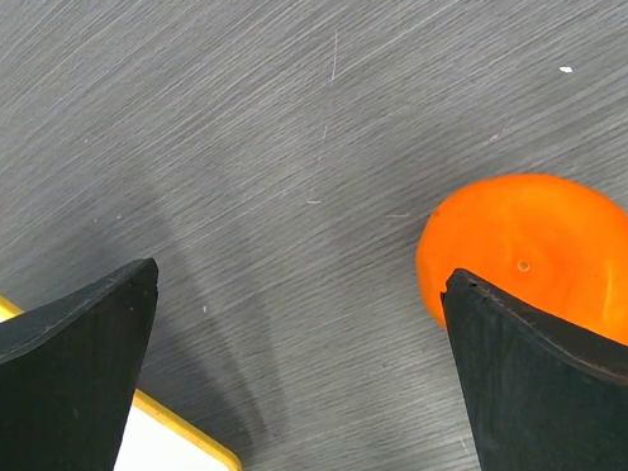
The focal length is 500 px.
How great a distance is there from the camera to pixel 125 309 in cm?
12.6

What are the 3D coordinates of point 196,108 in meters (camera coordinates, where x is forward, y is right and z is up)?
(0.309, -0.074, 0.080)

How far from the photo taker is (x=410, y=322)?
25.3 centimetres

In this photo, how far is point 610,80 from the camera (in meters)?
0.217

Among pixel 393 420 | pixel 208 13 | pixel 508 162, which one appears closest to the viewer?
pixel 508 162

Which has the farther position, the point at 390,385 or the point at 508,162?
the point at 390,385

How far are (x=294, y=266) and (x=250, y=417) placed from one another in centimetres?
9.2

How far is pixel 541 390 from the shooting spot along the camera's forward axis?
9.0 cm

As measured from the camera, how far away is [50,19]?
366 millimetres

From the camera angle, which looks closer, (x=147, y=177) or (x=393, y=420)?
(x=393, y=420)

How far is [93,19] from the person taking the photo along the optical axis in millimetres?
348

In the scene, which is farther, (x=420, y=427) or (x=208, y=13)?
(x=208, y=13)

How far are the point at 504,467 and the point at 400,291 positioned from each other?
0.150 metres

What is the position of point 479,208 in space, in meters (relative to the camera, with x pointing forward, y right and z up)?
(0.192, 0.064, 0.011)

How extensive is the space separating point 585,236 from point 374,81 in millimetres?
136

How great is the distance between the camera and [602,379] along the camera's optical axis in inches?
2.81

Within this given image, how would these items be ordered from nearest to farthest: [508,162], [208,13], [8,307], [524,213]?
[524,213] < [8,307] < [508,162] < [208,13]

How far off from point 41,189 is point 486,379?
357 millimetres

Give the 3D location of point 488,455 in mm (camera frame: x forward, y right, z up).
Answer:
(116, 40, -50)

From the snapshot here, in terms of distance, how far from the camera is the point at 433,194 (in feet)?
0.815

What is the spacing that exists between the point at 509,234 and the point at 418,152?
0.081 metres

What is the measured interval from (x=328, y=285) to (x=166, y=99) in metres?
0.163

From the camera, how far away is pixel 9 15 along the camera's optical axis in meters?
0.386
